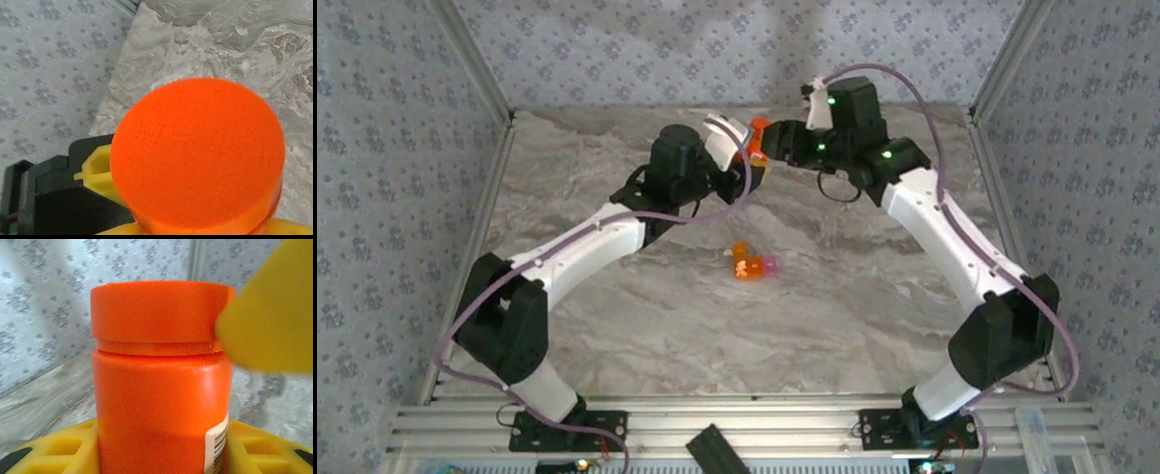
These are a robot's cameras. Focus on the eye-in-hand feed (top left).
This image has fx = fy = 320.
How wide must the gripper open to fit around the cap at (197, 157)?
[A] 1.8 inches [B] 1.1 inches

A

What distance is the cap at (197, 157) from the camera at?
[A] 3.4 inches [B] 1.8 inches

A

